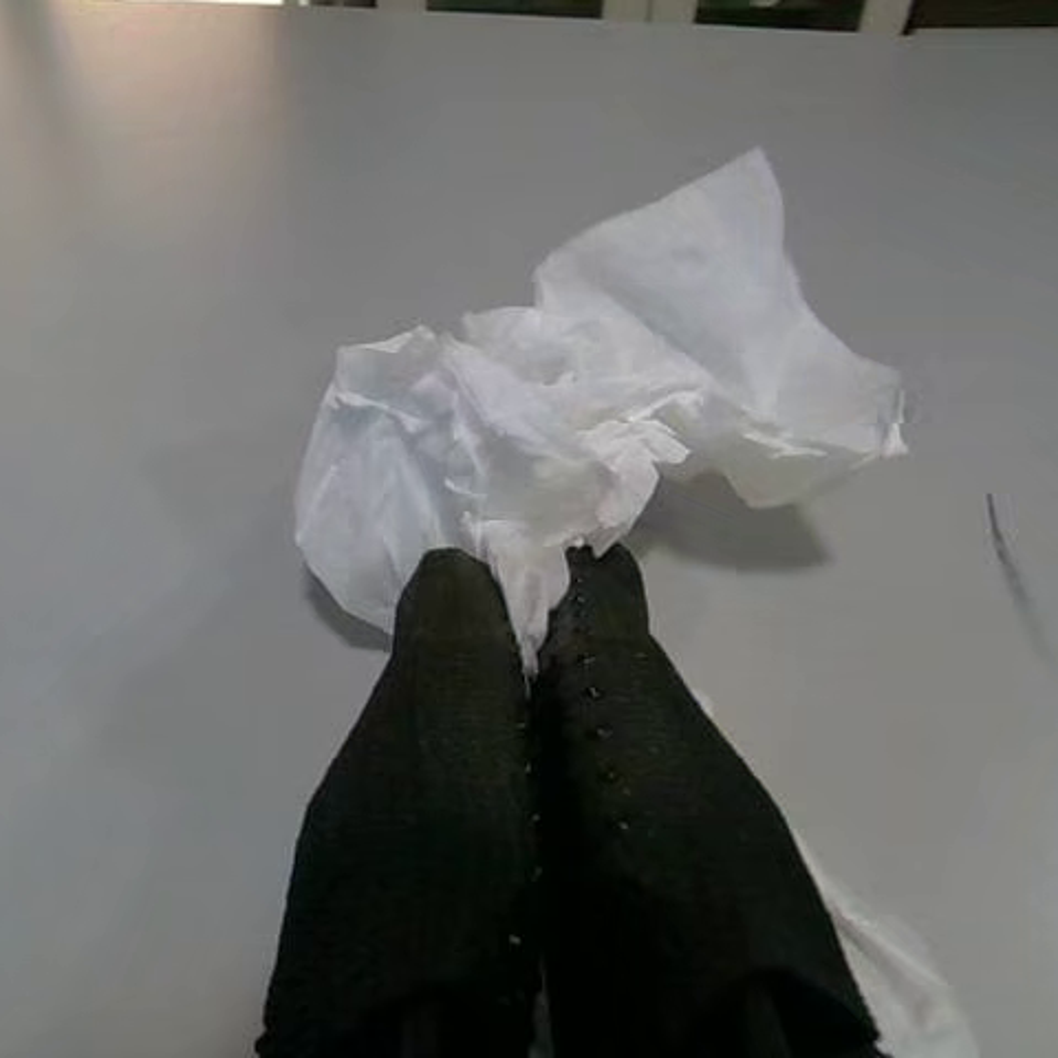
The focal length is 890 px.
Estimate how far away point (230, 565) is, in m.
0.127
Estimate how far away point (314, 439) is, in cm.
12.9
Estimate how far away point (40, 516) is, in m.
0.139
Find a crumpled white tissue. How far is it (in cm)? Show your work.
Position in the image: (598, 430)
Opposite edges: (313, 576), (803, 297)
Span in pixels = sqrt((803 - 313)^2 + (576 - 297)^2) = 564 px
Real span ≈ 8.1 cm
Depth = focal length * real span / span in pixels = 890 * 8.1 / 564 = 12.8 cm
